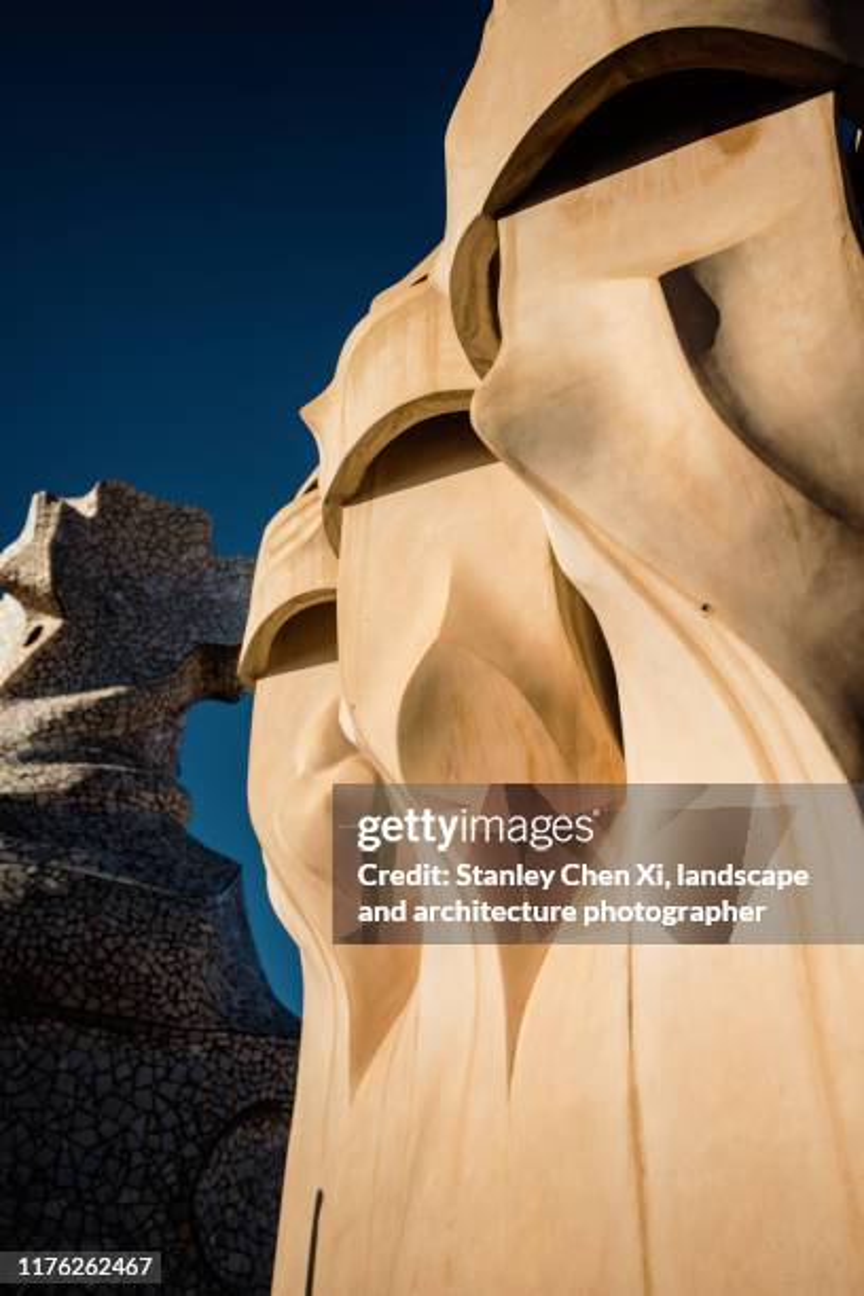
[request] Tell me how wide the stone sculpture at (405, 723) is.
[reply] ~0.97 m.
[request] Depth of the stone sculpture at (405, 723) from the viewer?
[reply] ~4.31 m.
